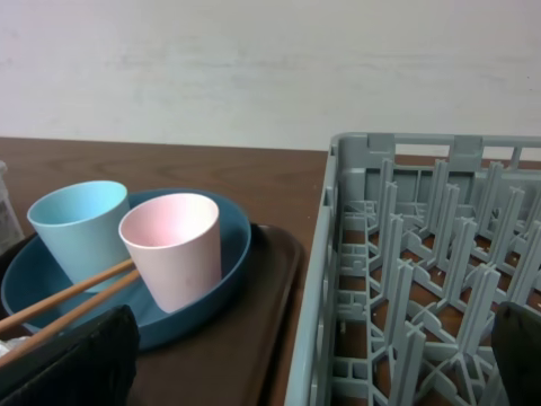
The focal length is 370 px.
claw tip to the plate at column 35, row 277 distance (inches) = 12.4
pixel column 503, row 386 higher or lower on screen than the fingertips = lower
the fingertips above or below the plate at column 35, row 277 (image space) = below
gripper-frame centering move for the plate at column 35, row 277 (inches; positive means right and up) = (-9.1, -4.6)
